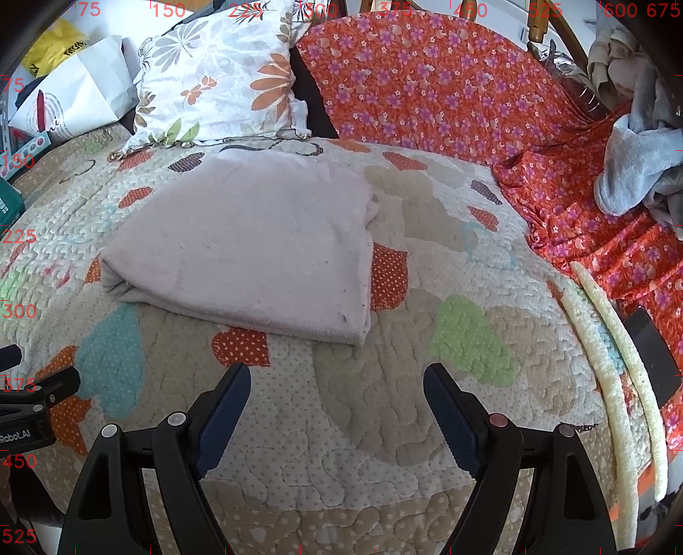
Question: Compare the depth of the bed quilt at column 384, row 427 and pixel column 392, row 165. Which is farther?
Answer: pixel column 392, row 165

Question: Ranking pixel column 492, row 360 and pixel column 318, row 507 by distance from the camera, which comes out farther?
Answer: pixel column 492, row 360

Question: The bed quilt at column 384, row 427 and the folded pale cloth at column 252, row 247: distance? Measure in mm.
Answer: 148

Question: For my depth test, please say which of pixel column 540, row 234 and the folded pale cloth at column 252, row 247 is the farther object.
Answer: pixel column 540, row 234

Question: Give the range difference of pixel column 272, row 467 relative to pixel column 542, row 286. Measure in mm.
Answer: -150

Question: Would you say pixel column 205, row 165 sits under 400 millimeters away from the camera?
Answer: yep

